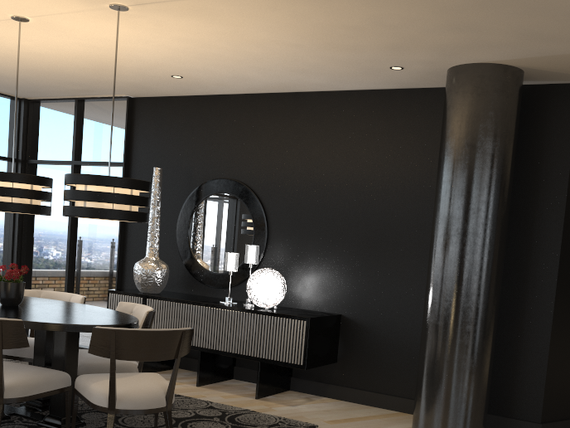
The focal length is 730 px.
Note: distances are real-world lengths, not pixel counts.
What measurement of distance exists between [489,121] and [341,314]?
2152 mm

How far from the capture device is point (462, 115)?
537 centimetres

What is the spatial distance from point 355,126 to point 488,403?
263 centimetres

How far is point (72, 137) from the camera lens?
824cm

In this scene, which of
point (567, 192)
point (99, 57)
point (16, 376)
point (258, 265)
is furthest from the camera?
point (258, 265)

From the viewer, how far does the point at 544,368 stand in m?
5.58

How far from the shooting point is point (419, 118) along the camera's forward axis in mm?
6257

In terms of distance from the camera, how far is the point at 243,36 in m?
5.19

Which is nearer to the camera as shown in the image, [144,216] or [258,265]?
[144,216]

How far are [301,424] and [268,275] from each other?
142cm

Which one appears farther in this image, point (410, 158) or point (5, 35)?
point (410, 158)

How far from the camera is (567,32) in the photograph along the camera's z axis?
4.50 meters

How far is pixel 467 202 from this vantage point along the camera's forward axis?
530 cm

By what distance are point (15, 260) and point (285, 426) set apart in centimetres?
456

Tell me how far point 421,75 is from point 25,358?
3.73 metres

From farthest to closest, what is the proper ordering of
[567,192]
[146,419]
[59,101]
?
[59,101]
[567,192]
[146,419]

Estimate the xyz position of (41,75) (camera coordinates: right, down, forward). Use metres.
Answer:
(-2.31, -1.29, 7.14)

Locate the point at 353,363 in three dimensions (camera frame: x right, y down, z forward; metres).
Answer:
(0.61, 1.32, 6.38)

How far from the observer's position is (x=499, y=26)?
4.49 meters

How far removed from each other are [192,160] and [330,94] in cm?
160

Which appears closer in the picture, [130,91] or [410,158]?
[410,158]

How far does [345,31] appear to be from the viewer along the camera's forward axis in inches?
192

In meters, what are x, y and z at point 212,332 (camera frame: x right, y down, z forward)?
(-0.64, 1.04, 6.42)
